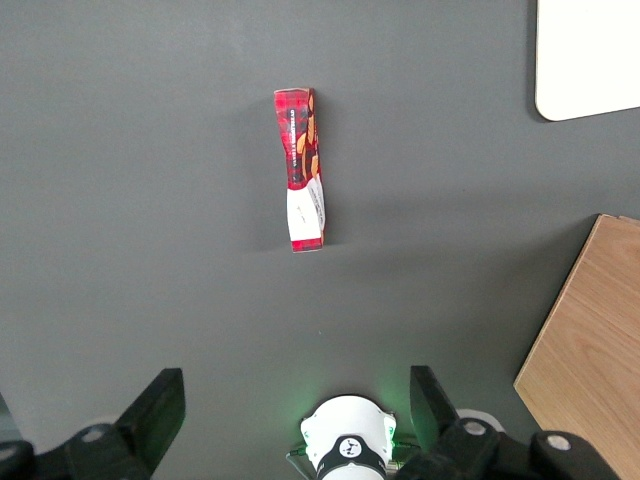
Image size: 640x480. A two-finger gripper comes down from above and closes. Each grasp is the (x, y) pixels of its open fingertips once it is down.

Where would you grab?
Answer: [[272, 173], [325, 172]]

